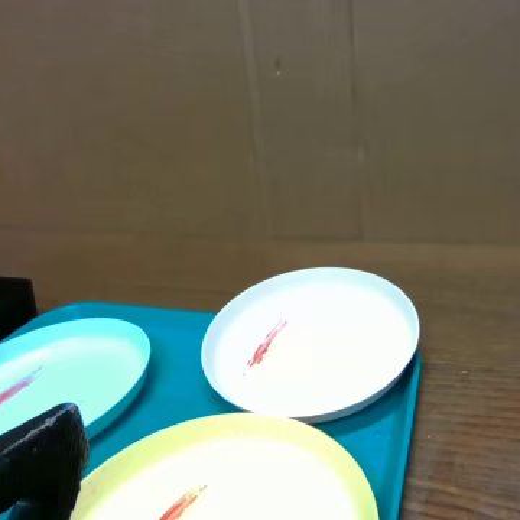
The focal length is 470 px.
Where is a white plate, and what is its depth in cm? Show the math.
Pixel: (309, 341)
Edge pixels: (202, 344), (416, 344)
Span in the image = 416 - 202 = 214 px
True span ≈ 18.2 cm
Distance from the camera = focal length · true span / span in the image = 470 · 18.2 / 214 = 40.0 cm
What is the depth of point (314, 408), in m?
0.353
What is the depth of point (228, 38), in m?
0.604
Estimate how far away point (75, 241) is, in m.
0.770
